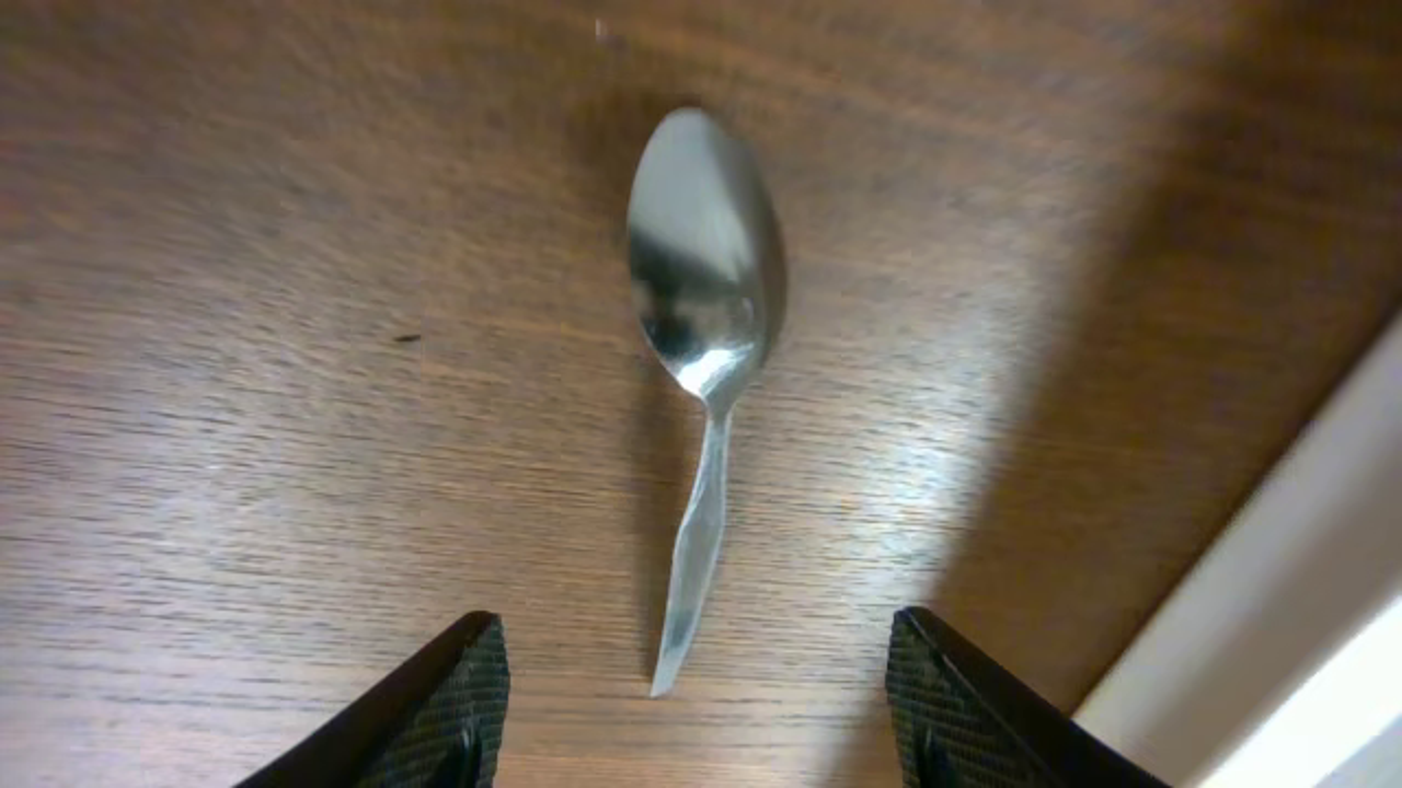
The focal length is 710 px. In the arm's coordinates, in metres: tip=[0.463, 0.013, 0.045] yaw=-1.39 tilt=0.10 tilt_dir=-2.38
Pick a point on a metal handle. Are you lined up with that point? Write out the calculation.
Metal handle: pixel (704, 522)
Going straight down, the gripper lands at: (685, 441)
Gap right in the picture: about 0.003 m
Gap up in the picture: about -0.021 m
Picture right, in the arm's axes = (cos(yaw), sin(yaw)) = (cos(-1.39), sin(-1.39)) = (0.180, -0.984)
Picture up, in the arm's axes = (-sin(yaw), cos(yaw)) = (0.984, 0.180)
Move = gap right * picture right + gap up * picture up = 0.003 * (0.180, -0.984) + (-0.021) * (0.984, 0.180) = (-0.020, -0.007) m
Target = tip + move = (0.463, 0.013) + (-0.020, -0.007) = (0.443, 0.006) m
Distance to move = sqrt((-0.020)^2 + (-0.007)^2) = 0.021 m
Lined up (within 0.02 m)? 0.021 >= 0.02, so no
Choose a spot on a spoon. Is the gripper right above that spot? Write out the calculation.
Spoon: pixel (704, 226)
Going straight down, the gripper lands at: (685, 441)
Gap right in the picture: about 0.002 m
Gap up in the picture: about 0.045 m
Picture right, in the arm's axes = (cos(yaw), sin(yaw)) = (cos(-1.39), sin(-1.39)) = (0.180, -0.984)
Picture up, in the arm's axes = (-sin(yaw), cos(yaw)) = (0.984, 0.180)
Move = gap right * picture right + gap up * picture up = 0.002 * (0.180, -0.984) + 0.045 * (0.984, 0.180) = (0.045, 0.006) m
Target = tip + move = (0.463, 0.013) + (0.045, 0.006) = (0.508, 0.019) m
Distance to move = sqrt(0.045^2 + 0.006^2) = 0.045 m
Lined up (within 0.02 m)? 0.045 >= 0.02, so no
